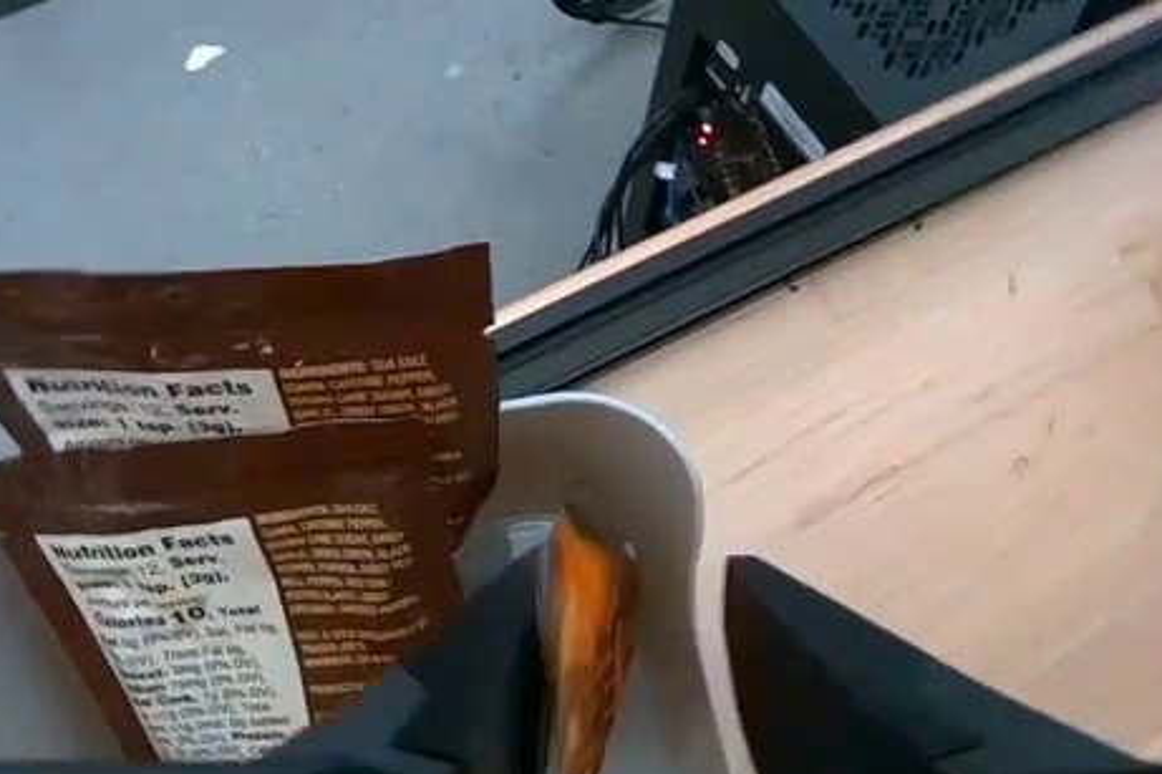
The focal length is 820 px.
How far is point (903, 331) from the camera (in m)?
0.242
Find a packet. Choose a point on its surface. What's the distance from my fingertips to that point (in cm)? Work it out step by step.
Where the fingertips would meet: pixel (626, 605), depth ≈ 11.0 cm
Packet: pixel (233, 563), depth ≈ 14.5 cm
Ahead = object depth - fingertip depth = 14.5 - 11.0 = 3.5 cm
Right of the fingertips ≈ -6.7 cm
Down from the fingertips ≈ -0.1 cm
Straight-line distance = √(ahead² + right² + down²) = √(3.5² + (-6.7)² + (-0.1)²) = 7.6 cm
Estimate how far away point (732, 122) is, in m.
0.724
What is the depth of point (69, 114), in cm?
117.0
